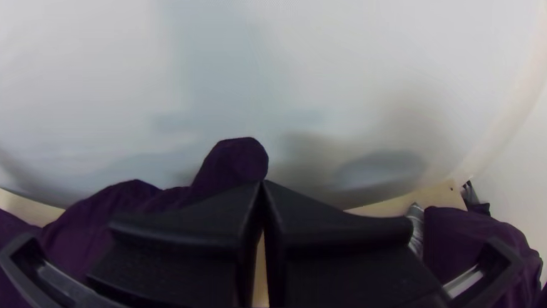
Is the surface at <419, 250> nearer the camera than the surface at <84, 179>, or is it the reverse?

The surface at <419, 250>.

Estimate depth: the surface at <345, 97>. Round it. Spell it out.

Twenty centimetres.

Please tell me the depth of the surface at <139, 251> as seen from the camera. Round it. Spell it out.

Four centimetres.

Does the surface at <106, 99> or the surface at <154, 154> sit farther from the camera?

The surface at <154, 154>.

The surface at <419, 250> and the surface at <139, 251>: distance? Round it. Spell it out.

Twenty-six centimetres.

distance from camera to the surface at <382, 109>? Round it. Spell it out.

Twenty-three centimetres.

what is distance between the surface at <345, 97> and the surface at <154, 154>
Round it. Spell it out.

Twenty-one centimetres.

